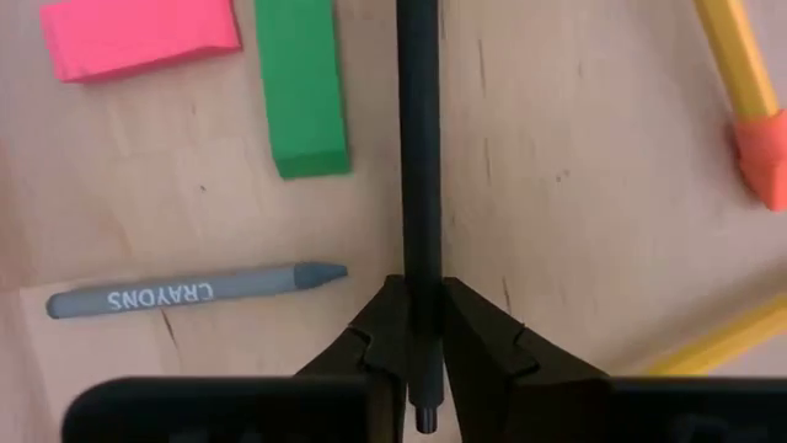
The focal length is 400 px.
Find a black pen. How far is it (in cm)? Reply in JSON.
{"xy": [418, 148], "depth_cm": 9.5}
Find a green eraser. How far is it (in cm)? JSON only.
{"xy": [301, 86], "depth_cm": 10.4}
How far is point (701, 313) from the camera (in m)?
0.11
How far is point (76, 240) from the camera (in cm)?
11.8
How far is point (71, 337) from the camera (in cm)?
12.1
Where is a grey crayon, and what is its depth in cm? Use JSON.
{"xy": [186, 292], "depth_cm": 11.3}
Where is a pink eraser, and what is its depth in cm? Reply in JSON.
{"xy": [139, 36], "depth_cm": 10.4}
